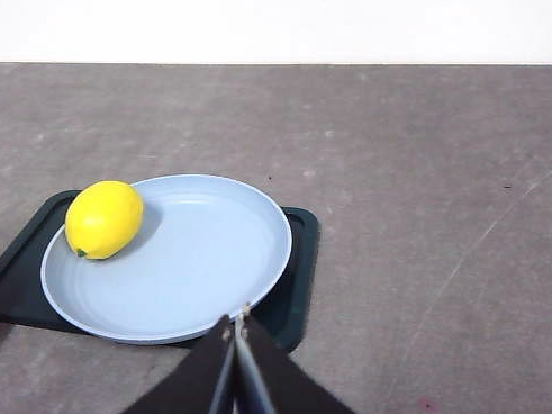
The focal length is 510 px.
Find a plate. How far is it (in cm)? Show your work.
Pixel: (208, 253)
Edges: (67, 319), (271, 199)
Size in the image = √((271 - 67)² + (319 - 199)²) = 237 px
True size ≈ 19.1 cm
Distance from the camera = focal length × true size / size in the image = 510 × 19.1 / 237 = 41.1 cm
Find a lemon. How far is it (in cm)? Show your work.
Pixel: (103, 219)
Edges: (104, 181), (104, 258)
Size in the image = 258 - 181 = 77 px
True size ≈ 6.4 cm
Distance from the camera = focal length × true size / size in the image = 510 × 6.4 / 77 = 42.4 cm
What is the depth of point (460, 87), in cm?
64.2
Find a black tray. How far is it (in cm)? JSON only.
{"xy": [8, 294], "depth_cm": 41.4}
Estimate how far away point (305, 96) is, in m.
0.658
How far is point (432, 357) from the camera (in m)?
0.346
